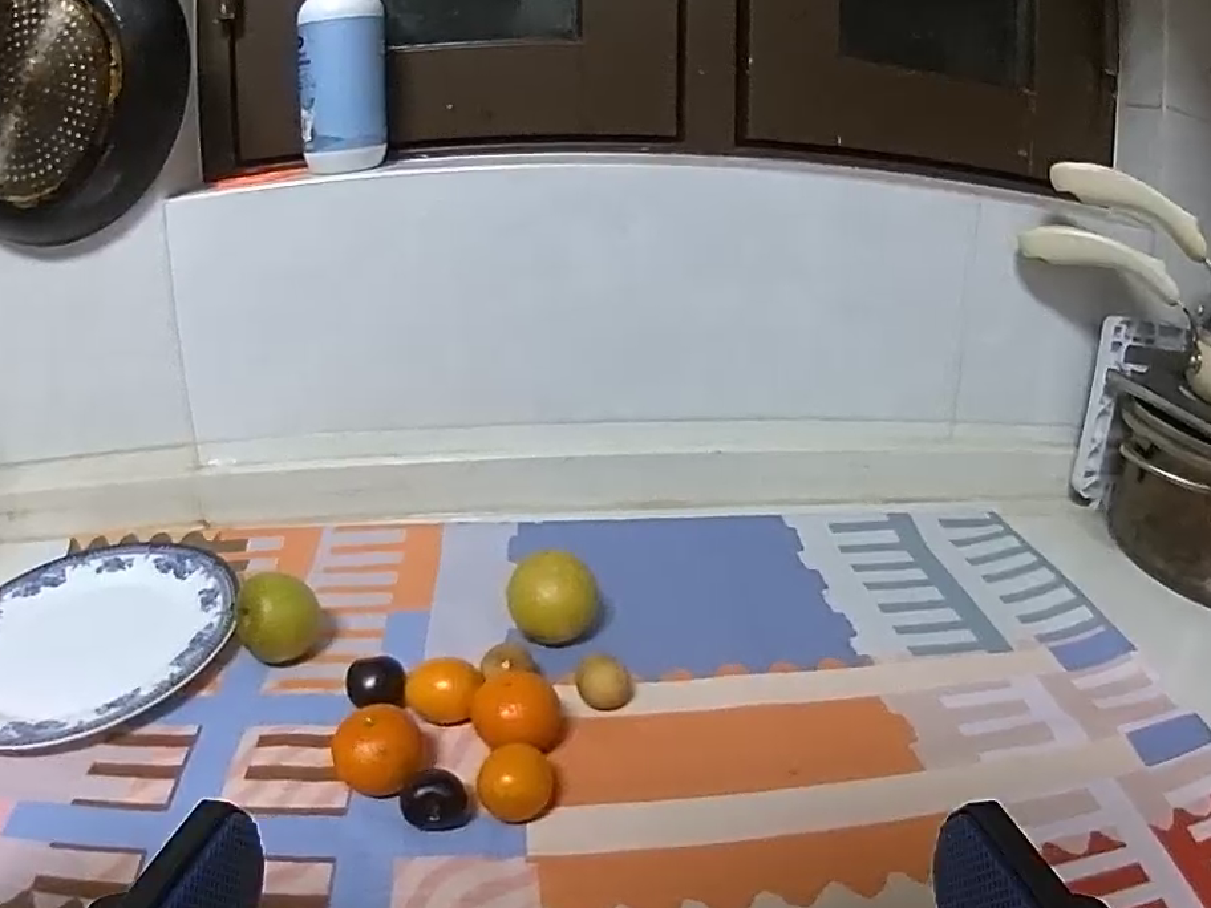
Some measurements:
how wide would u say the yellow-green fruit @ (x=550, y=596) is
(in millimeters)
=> roughly 51 mm
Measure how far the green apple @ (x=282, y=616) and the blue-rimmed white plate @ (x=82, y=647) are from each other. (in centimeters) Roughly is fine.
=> roughly 15 cm
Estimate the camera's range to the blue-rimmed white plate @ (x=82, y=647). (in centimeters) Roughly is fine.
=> roughly 42 cm
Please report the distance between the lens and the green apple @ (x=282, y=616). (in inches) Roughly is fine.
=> roughly 16 in
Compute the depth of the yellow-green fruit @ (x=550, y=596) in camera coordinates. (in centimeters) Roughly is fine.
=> roughly 42 cm
